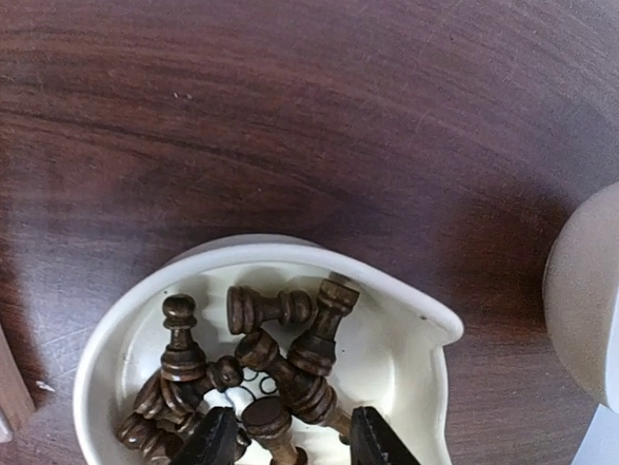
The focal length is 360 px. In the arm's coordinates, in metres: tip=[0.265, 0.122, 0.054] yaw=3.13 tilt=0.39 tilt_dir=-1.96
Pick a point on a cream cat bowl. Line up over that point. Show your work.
Cream cat bowl: pixel (391, 366)
Spot straight below the gripper: (283, 393)
Error right in the image ≈ 0.044 m
Error up in the image ≈ 0.001 m
Image right, in the arm's axes = (cos(yaw), sin(yaw)) = (cos(3.13), sin(3.13)) = (-1.000, 0.012)
Image up, in the arm's axes = (-sin(yaw), cos(yaw)) = (-0.012, -1.000)
Move = error right × image right + error up × image up = 0.044 × (-1.000, 0.012) + 0.001 × (-0.012, -1.000) = (-0.044, 0.000) m
New position = tip + move = (0.265, 0.122) + (-0.044, 0.000) = (0.221, 0.122) m
Distance to move = √((-0.044)² + 0.000²) = 0.044 m
Lined up before the move (within 0.02 m)? 0.044 ≥ 0.02, so no
